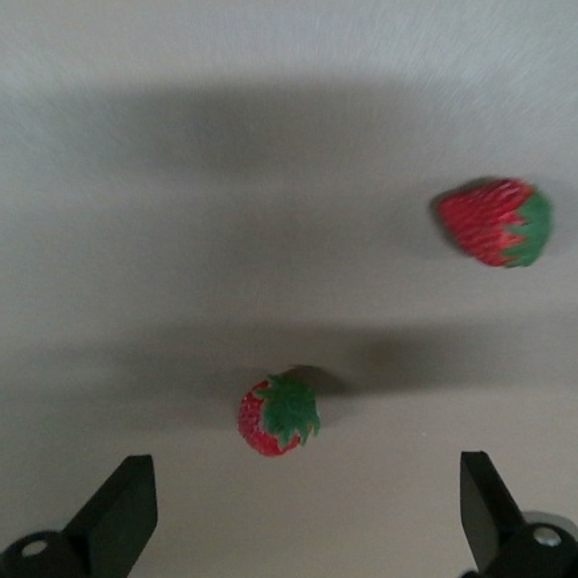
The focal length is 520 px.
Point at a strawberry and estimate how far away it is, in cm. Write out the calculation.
Position in the image: (498, 220)
Opposite edges: (443, 222), (550, 222)
Apparent size = 550 - 443 = 107 px
Real size ≈ 3.8 cm
Distance = focal length × real size / apparent size = 520 × 3.8 / 107 = 18.5 cm
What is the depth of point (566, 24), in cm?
17.8
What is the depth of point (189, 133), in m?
0.20
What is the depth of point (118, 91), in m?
0.19
